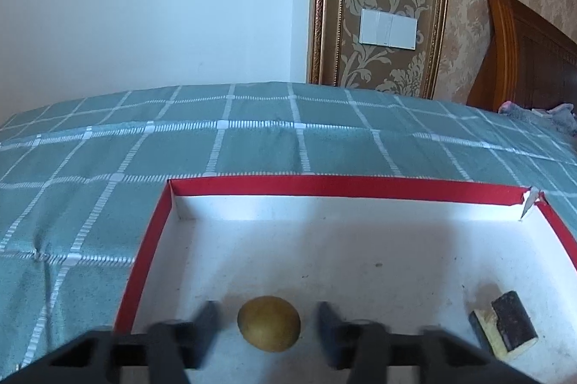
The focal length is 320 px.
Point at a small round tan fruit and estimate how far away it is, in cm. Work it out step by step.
Position in the image: (269, 321)
Edges: (238, 323), (300, 323)
Size in pixels = 300 - 238 = 62 px
True size: about 3.0 cm
Depth = focal length * true size / size in pixels = 320 * 3.0 / 62 = 15.5 cm
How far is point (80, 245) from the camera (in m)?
0.212
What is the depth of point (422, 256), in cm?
20.5
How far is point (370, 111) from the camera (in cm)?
41.0
